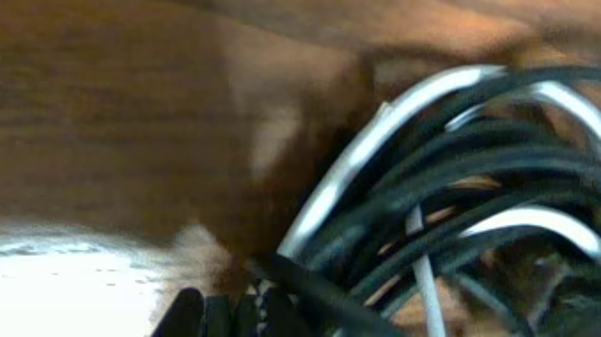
Estimate the real-world distance between the spot at (x=461, y=293) and the spot at (x=163, y=250). Give it in millimeters.
79 millimetres.
Need the camera-distance difference: the spot at (x=461, y=293) minus the spot at (x=38, y=307). Give it in millimeters.
50 millimetres.
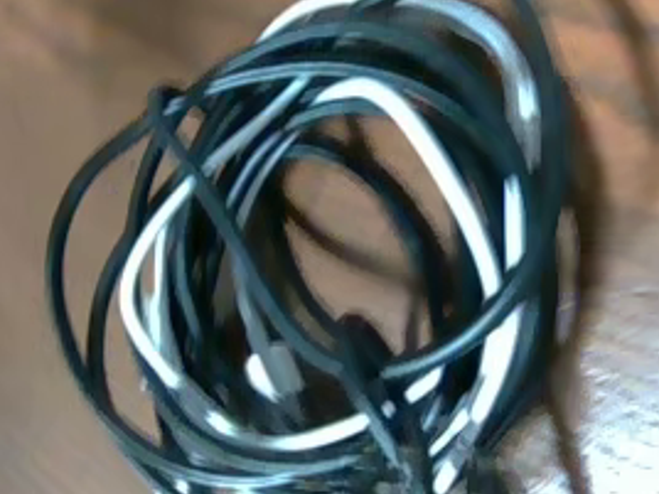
Estimate the real-world distance between the spot at (x=586, y=87) and the spot at (x=168, y=342). Give it in millimeters.
115 millimetres.
Need the camera-distance difference: the spot at (x=303, y=239) minus the spot at (x=586, y=87). Give it in millimeters.
52 millimetres.
